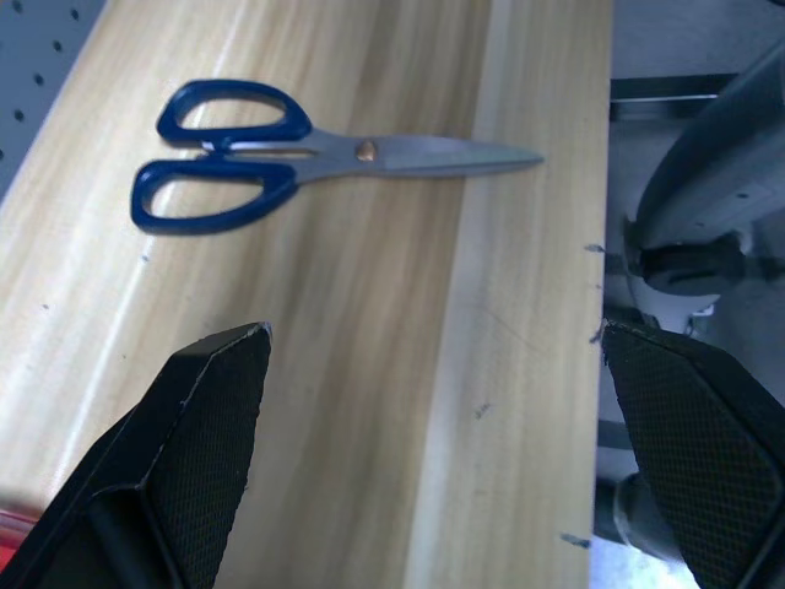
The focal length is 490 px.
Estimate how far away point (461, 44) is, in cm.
24.1
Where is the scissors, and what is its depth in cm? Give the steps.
Pixel: (421, 156)
Edges: (196, 157), (541, 157)
Apparent size = 541 - 196 = 345 px
True size ≈ 15.6 cm
Depth = focal length · true size / apparent size = 490 · 15.6 / 345 = 22.2 cm
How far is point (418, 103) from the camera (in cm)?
23.1
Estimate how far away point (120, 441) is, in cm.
6.3
